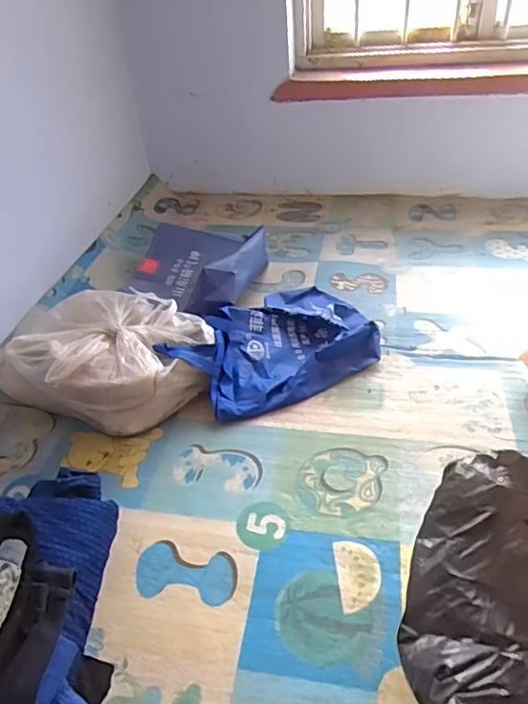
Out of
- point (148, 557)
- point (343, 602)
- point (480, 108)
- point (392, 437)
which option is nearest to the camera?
point (343, 602)

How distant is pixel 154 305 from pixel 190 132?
2.794 ft

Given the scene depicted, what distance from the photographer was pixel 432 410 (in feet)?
3.35

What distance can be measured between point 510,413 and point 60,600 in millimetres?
784

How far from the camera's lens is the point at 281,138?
176.7cm

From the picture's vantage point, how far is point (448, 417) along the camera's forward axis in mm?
1001

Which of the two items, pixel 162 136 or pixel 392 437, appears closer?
pixel 392 437

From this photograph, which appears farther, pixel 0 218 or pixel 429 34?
pixel 429 34

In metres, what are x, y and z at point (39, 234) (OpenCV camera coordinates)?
(-0.607, -0.317, 1.512)

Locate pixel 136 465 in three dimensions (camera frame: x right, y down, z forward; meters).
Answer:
(-0.222, 0.197, 0.972)

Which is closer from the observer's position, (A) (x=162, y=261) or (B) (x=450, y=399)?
(B) (x=450, y=399)

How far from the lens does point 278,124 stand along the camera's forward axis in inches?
68.68

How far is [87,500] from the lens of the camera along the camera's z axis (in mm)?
810

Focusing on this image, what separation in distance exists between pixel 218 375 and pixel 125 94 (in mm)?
1053

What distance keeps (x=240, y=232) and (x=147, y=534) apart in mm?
1001

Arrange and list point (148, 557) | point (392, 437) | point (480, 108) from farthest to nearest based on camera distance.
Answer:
1. point (480, 108)
2. point (392, 437)
3. point (148, 557)

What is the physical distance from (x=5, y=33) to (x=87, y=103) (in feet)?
1.22

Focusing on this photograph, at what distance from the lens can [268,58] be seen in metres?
1.63

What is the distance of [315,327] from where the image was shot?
1.20m

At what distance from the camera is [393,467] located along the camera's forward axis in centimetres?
92.1

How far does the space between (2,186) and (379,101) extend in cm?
112.3

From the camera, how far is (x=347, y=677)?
67.1 cm

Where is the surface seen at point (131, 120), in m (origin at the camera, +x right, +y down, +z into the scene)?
(-0.402, -0.704, 1.697)
